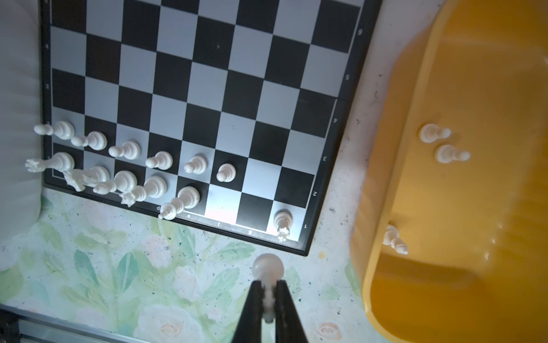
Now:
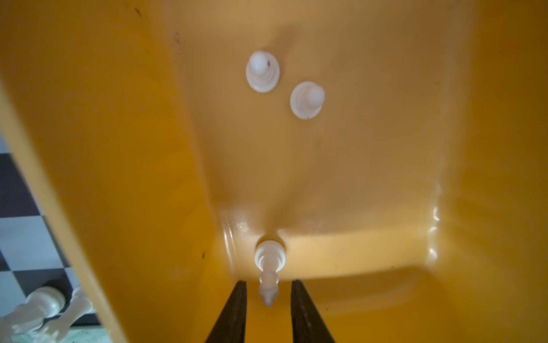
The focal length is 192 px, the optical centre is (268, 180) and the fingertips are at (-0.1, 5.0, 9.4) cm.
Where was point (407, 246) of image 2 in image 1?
[466, 255]
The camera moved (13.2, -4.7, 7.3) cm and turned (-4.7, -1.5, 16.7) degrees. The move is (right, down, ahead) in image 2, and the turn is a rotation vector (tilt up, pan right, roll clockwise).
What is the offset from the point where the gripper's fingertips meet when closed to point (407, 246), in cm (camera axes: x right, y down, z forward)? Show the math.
Same point in image 1: (466, 255)
Lens distortion: small
With the camera's turn undone = (466, 255) rotated by (4.7, 1.5, -16.7) degrees = (485, 179)
Parallax in x = 485 - 407 = 78 px
Pixels from centre = 485 - 268 = 217 px
Depth = (focal length × move right - pixels from centre × move ahead) / parallax = (192 × 13.2 - 217 × 7.3) / 78 = (2534.4 - 1584.1) / 78 = 950.3 / 78 = 12.2 cm
Right of the camera ≈ 8.8 cm
Down from the camera ≈ 3.9 cm
From the fingertips = (right, down, depth) - fingertips = (8.8, 3.9, 12.2) - (-0.1, 5.0, 9.4) = (8.9, -1.1, 2.8) cm
Would the fingertips close on that exact spot? no
